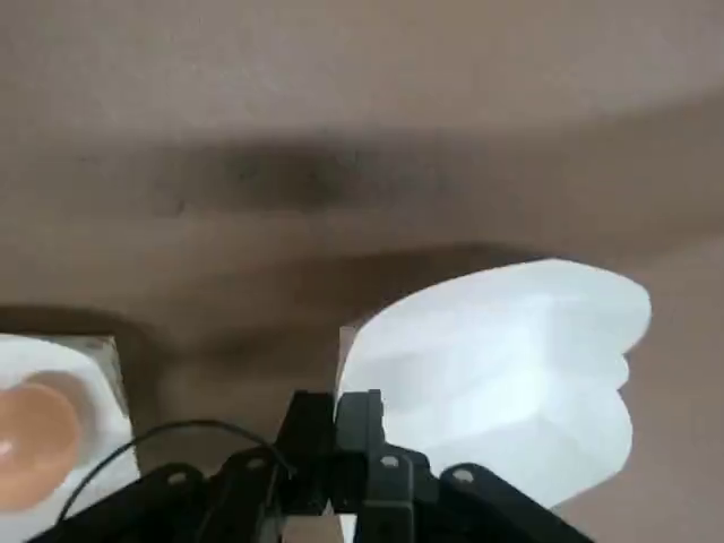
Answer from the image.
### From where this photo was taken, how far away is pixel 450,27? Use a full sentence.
Seen from the camera, pixel 450,27 lies at a depth of 7.6 inches.

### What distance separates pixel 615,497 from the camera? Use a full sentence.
In camera coordinates, pixel 615,497 has a depth of 12.4 inches.

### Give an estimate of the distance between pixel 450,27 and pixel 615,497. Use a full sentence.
A straight line from pixel 450,27 to pixel 615,497 would be 13.0 inches long.

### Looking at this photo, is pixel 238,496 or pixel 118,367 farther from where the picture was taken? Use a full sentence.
For pixel 238,496 versus pixel 118,367, the deeper object is pixel 118,367.

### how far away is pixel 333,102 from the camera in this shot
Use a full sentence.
In camera coordinates, pixel 333,102 has a depth of 7.6 inches.

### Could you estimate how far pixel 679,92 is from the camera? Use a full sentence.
Pixel 679,92 sits 8.9 inches from the camera.

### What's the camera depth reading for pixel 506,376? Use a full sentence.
The distance from the camera to pixel 506,376 is 9.3 inches.

